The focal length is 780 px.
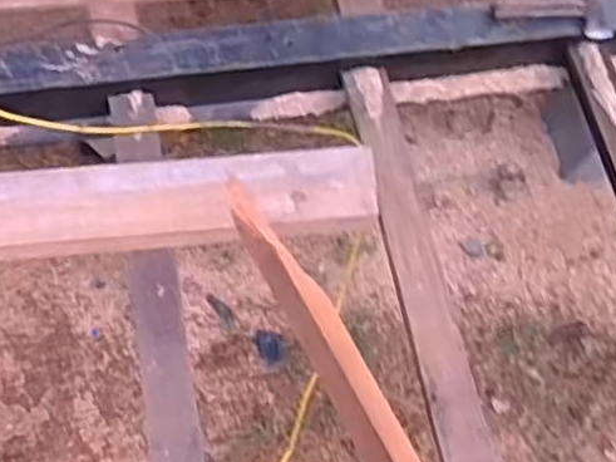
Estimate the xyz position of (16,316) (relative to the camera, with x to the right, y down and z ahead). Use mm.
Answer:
(-892, 262, 2305)

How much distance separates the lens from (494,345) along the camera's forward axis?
2502mm

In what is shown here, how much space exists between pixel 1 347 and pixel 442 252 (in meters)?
1.42

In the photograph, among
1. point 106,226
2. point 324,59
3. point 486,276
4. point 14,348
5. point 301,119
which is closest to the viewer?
point 106,226

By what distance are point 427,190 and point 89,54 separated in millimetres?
1464

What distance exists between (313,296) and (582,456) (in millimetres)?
2008

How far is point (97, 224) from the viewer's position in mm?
1407

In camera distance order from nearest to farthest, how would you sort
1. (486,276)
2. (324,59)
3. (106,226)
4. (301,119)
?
1. (106,226)
2. (324,59)
3. (301,119)
4. (486,276)

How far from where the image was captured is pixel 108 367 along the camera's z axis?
2.26 meters

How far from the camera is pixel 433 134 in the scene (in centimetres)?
278.2

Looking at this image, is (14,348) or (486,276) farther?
(486,276)

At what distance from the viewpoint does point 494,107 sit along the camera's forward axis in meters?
2.85

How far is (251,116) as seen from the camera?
5.846 feet

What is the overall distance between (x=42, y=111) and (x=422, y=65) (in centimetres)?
85.0

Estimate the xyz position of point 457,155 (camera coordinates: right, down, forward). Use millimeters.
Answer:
(502, -261, 2772)

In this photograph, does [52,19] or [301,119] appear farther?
[52,19]

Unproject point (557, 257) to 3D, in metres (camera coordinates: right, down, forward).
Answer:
(0.807, 0.089, 2.683)

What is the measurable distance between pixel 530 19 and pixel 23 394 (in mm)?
1660

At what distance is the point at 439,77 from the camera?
1.85m

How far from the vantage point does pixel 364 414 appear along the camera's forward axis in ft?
2.07

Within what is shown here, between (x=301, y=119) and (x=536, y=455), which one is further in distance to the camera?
(x=536, y=455)

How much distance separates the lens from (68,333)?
2302 mm

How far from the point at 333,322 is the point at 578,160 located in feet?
7.70
